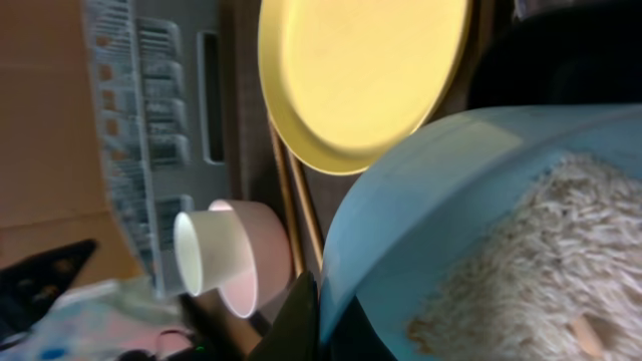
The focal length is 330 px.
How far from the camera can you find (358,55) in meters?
0.216

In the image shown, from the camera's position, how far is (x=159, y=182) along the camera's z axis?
36.0cm

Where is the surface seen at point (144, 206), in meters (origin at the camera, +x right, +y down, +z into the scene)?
(-0.340, 0.053, 0.636)

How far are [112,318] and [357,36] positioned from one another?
3.565 feet

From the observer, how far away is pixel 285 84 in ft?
0.915

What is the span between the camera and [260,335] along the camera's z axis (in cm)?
41.1

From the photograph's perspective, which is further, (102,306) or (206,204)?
(102,306)

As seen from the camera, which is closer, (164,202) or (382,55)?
(382,55)

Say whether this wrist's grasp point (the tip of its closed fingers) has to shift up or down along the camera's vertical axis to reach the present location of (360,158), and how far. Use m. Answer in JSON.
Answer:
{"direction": "up", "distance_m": 0.049}

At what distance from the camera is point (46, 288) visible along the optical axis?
0.362m

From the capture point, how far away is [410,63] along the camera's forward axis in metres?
0.184

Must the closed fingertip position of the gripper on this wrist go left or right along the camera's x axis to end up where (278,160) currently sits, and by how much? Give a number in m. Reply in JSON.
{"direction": "left", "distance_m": 0.037}

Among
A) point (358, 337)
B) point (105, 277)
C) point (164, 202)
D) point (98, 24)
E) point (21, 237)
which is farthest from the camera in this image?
point (105, 277)

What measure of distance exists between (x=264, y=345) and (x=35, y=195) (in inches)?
39.21

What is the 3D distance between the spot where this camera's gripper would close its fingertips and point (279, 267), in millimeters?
215

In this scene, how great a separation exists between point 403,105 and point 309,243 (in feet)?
0.506

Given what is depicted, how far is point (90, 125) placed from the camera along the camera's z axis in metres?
0.826

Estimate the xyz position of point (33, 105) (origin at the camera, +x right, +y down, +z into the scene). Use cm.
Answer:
(-67.5, -17.4, 76.5)

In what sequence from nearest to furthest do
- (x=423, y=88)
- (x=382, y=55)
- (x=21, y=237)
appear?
(x=423, y=88)
(x=382, y=55)
(x=21, y=237)

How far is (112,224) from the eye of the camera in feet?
2.914

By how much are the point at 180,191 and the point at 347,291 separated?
1.125ft

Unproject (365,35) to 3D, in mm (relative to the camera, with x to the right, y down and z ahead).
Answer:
(31, -93, 209)

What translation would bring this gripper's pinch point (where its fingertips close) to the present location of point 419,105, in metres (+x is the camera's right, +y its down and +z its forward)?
(0.057, -0.076, 0.088)

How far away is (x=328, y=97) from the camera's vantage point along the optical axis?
0.809ft

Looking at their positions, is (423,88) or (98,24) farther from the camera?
(98,24)

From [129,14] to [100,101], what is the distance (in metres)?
0.513

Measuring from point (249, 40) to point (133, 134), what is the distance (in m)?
0.506
